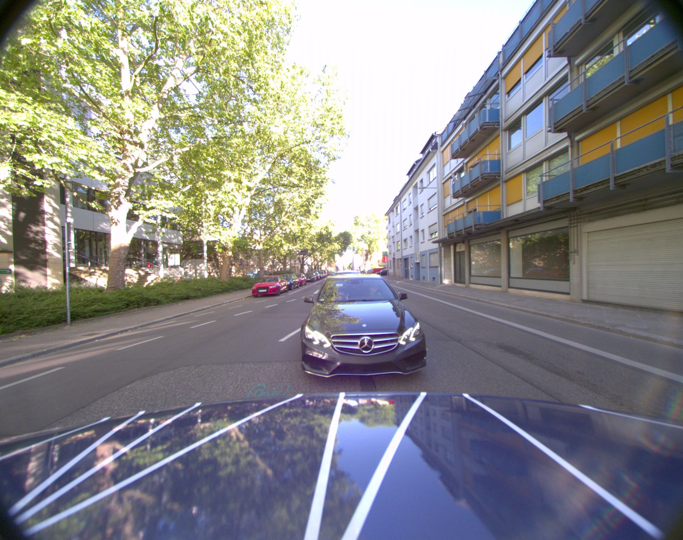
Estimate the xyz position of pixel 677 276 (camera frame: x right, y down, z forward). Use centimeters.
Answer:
(886, 10, 636)

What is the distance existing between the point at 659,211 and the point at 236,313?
14.3 meters

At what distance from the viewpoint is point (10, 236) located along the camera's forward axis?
1198 centimetres

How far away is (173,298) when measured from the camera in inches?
481

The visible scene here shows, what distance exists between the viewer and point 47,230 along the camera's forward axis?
44.4 feet

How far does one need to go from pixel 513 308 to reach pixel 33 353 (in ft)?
47.2

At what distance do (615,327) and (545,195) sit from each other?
4.88 metres

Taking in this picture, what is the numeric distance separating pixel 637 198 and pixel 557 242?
11460 millimetres

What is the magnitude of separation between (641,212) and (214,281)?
22.1 m

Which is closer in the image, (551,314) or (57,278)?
(551,314)

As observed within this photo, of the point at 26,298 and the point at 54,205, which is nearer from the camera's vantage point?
the point at 26,298

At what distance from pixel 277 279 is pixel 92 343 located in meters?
12.0

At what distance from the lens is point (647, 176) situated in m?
5.77

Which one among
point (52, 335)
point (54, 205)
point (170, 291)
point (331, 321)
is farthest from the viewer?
point (54, 205)

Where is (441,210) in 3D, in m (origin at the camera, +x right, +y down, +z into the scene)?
(8.71, -5.52, 21.16)

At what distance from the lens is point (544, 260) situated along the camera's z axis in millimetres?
16778

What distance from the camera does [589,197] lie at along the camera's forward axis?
7.15 meters

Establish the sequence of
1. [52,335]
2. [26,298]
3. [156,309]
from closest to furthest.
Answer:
[52,335], [26,298], [156,309]

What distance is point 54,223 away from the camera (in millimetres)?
13901

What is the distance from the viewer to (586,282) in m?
8.72

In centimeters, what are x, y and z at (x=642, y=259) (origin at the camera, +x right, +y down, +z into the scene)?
(883, -39, 707)

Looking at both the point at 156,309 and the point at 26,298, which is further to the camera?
the point at 156,309

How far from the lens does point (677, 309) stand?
634 cm
